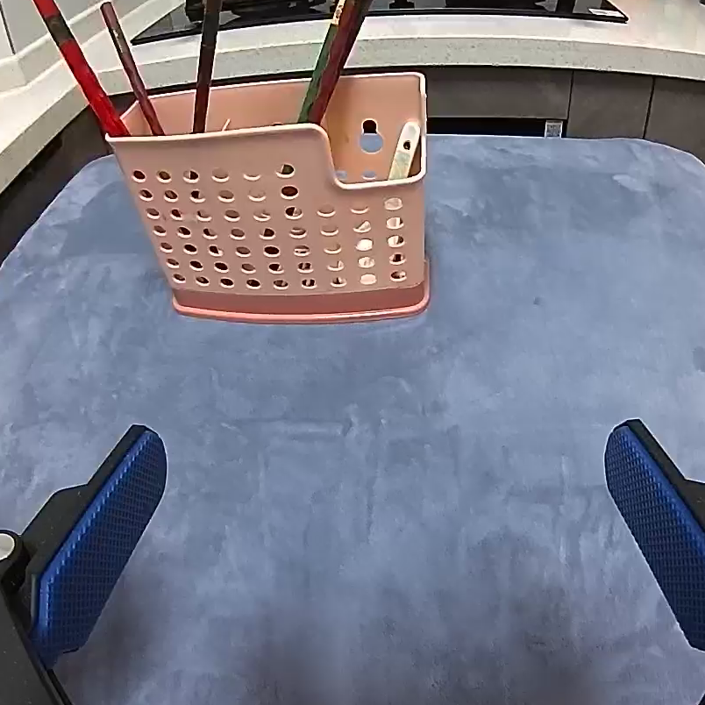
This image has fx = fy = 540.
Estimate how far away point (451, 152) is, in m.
0.510
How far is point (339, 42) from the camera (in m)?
0.286
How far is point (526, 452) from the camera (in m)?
0.284
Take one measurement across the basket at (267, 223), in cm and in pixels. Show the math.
True size ≈ 15.9 cm
Opposite edges: (263, 82), (278, 322)
Size in pixels = √((278 − 263)² + (322 − 82)²) = 240 px
